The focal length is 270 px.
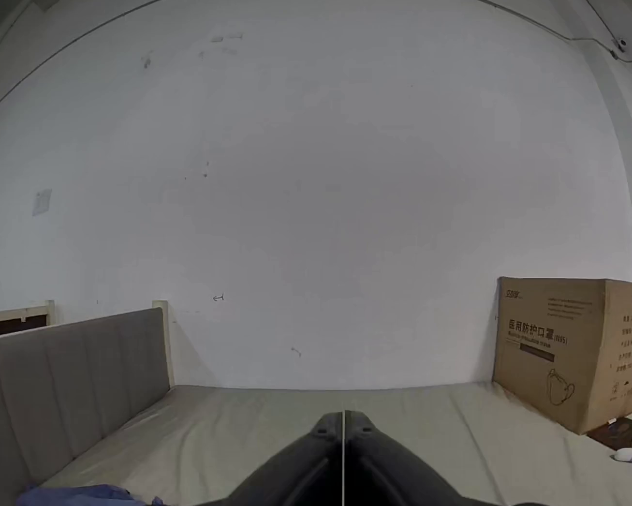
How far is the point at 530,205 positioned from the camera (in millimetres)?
1096

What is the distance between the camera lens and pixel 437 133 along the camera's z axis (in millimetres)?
1152

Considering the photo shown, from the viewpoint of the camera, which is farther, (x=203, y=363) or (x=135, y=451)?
(x=203, y=363)

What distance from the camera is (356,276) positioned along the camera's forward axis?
1.103 m

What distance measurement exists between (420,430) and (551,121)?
5.856 feet

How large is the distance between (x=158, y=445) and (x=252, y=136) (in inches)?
48.33

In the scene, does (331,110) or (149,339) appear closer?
(149,339)

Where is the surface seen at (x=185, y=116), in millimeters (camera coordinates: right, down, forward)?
(-656, -706, 1211)

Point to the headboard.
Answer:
(28,380)

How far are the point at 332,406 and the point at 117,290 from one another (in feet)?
3.762

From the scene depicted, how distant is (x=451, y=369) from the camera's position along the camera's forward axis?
104.1 cm

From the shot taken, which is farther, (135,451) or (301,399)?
(301,399)

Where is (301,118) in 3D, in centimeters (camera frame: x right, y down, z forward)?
(-7.3, -61.9, 118.1)

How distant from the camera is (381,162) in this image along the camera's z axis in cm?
114.8

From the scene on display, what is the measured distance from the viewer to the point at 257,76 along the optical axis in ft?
3.992

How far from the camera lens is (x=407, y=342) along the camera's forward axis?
41.90 inches

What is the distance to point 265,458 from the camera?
55.4cm

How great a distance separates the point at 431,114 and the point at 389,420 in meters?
1.323
